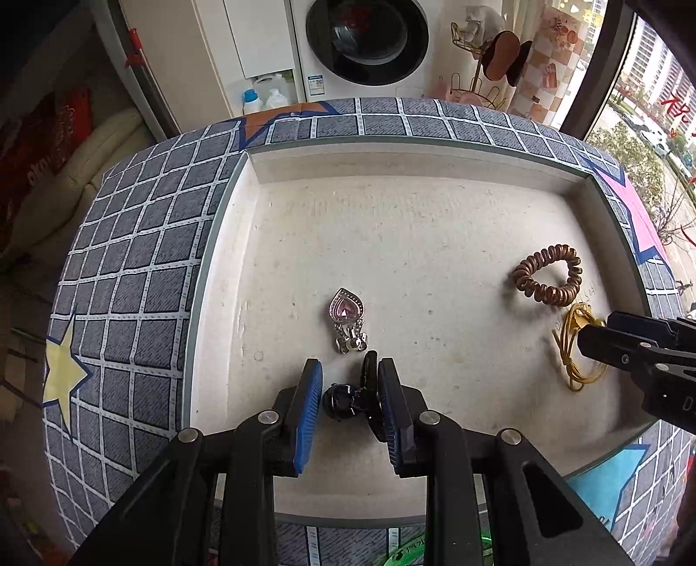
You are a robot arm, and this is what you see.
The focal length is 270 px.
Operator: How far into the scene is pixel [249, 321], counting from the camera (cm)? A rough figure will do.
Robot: 14 centimeters.
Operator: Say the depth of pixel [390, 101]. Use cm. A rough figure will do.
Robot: 22 centimeters.
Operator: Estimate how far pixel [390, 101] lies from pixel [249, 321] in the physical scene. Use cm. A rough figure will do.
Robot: 25 centimeters.
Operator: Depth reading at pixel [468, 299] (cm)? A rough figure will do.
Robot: 14 centimeters.
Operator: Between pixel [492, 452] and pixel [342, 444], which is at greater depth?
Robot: Pixel [342, 444].
